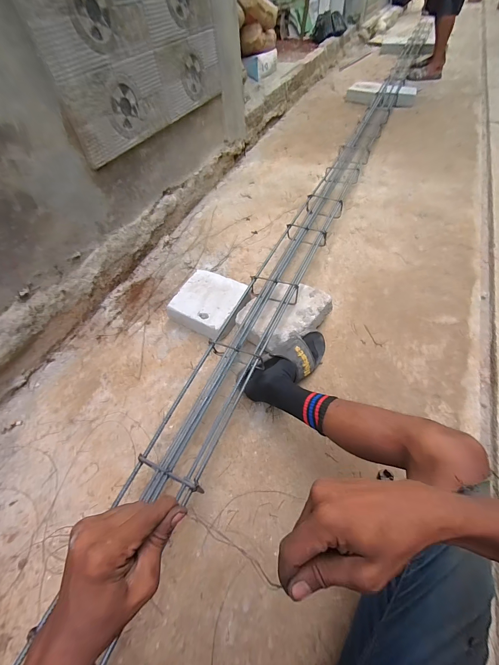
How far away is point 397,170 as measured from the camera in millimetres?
1515

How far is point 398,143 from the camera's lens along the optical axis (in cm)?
168.1

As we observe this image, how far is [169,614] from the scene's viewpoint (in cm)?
55.5

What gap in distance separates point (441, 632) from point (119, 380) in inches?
33.10

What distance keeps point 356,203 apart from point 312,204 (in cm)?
26.5

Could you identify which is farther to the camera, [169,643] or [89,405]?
[89,405]

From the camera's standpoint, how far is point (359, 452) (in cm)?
53.3

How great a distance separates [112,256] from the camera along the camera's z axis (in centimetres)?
101.0

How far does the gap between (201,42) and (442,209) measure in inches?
47.80

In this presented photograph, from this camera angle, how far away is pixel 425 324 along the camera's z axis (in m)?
0.91

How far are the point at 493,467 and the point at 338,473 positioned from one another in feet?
1.16

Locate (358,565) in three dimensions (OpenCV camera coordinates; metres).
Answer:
(0.081, 0.172, 0.214)

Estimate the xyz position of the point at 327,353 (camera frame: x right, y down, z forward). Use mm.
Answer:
(231, 63, 862)

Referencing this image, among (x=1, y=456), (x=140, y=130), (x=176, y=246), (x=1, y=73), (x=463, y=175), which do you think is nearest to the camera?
(x=1, y=73)

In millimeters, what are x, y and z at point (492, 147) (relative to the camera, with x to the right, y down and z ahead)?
(1370, -1042, 1636)

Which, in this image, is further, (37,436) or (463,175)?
(463,175)

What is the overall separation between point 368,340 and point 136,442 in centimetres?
72.1

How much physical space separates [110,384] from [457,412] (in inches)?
37.73

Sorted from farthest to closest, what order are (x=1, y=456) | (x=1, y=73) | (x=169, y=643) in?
(x=1, y=456) → (x=1, y=73) → (x=169, y=643)

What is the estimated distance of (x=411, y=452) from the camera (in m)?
0.47

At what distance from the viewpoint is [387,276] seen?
3.439 ft

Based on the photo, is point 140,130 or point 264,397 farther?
point 140,130

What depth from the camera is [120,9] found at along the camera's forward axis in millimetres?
814
